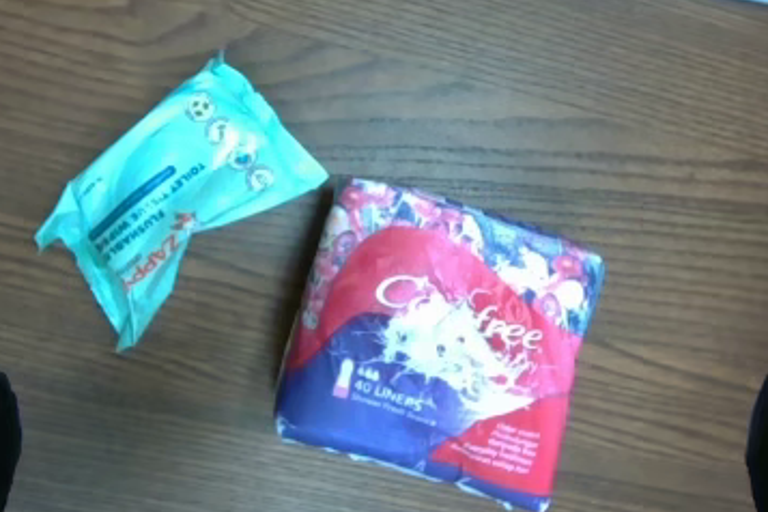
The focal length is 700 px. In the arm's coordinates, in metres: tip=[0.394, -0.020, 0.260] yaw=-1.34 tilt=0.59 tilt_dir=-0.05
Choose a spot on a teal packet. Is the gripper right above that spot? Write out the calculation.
Teal packet: pixel (207, 162)
Spot straight below the gripper: (271, 281)
Offset right in the image ~ -0.032 m
Offset up in the image ~ 0.057 m
Image right, in the arm's axes = (cos(yaw), sin(yaw)) = (cos(-1.34), sin(-1.34)) = (0.229, -0.973)
Image up, in the arm's axes = (-sin(yaw), cos(yaw)) = (0.973, 0.229)
Move = offset right * image right + offset up * image up = -0.032 * (0.229, -0.973) + 0.057 * (0.973, 0.229) = (0.048, 0.044) m
Target = tip + move = (0.394, -0.020) + (0.048, 0.044) = (0.442, 0.024) m
Length of the move = sqrt(0.048**2 + 0.044**2) = 0.065 m
Lined up (within 0.02 m)? 0.065 >= 0.02, so no
